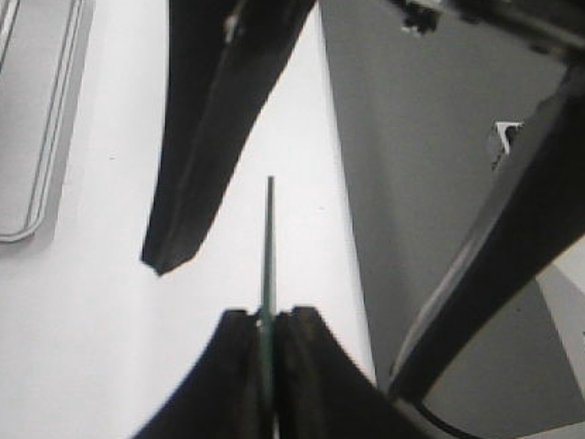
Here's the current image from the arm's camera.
The camera's distance to the surface at (557,267) comes out to 44.4 centimeters.
In this image, the depth of the surface at (6,69) is roughly 44.5 centimeters.
Of the surface at (513,13) and the surface at (51,331), the one nearer the lens is the surface at (513,13).
The camera sees the surface at (540,40) at a depth of 12.3 centimeters.
